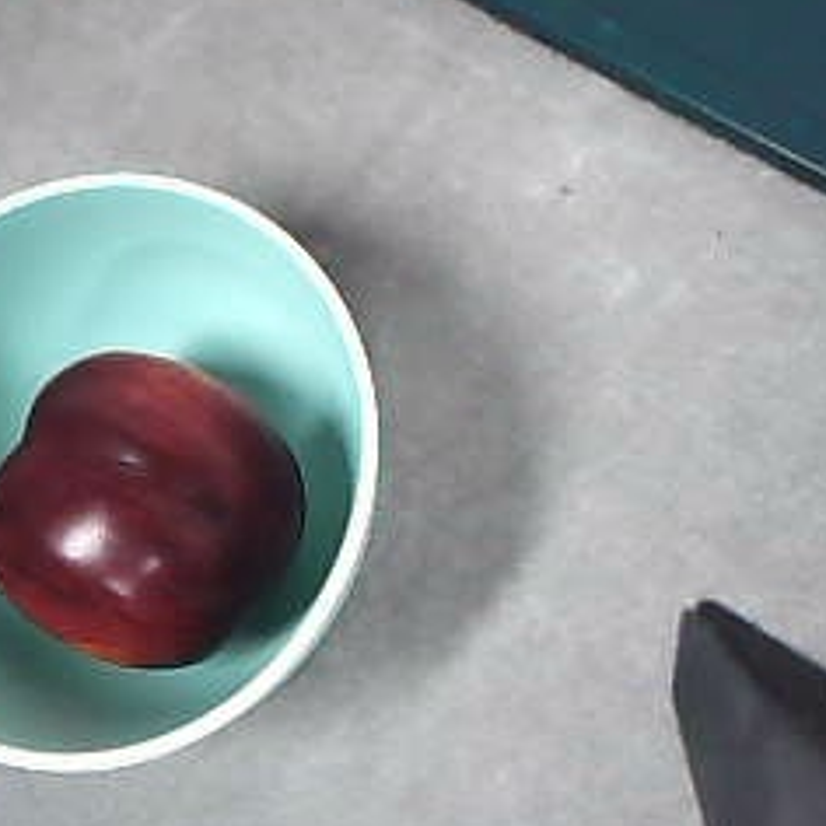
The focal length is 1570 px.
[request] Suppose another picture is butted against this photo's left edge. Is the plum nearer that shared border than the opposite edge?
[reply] yes
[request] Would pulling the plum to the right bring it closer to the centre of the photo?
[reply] yes
